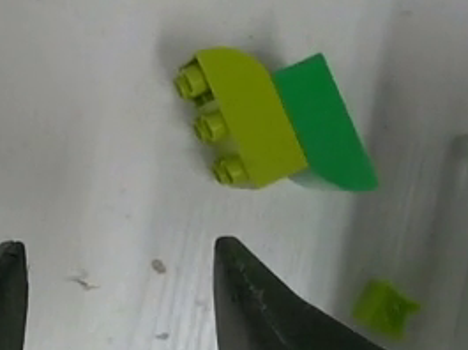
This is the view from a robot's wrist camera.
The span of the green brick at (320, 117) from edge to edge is 2 cm.
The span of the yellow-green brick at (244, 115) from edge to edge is 3 cm.
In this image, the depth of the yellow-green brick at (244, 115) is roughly 22 cm.
